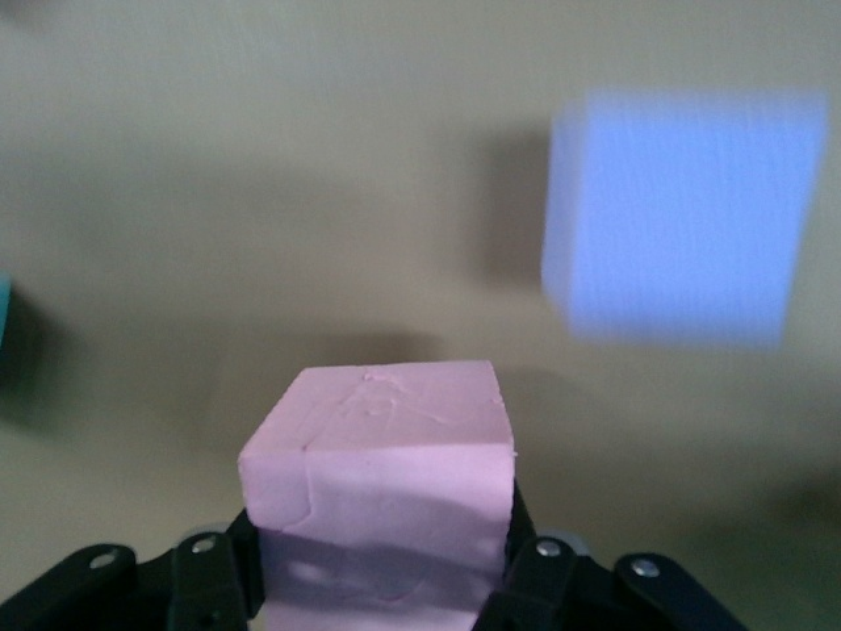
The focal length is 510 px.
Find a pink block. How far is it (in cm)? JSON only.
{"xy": [377, 469], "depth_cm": 11.2}
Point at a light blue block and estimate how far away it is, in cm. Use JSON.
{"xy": [678, 200], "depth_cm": 13.1}
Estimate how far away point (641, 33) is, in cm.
17.5
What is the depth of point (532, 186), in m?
0.192
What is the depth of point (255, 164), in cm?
19.8
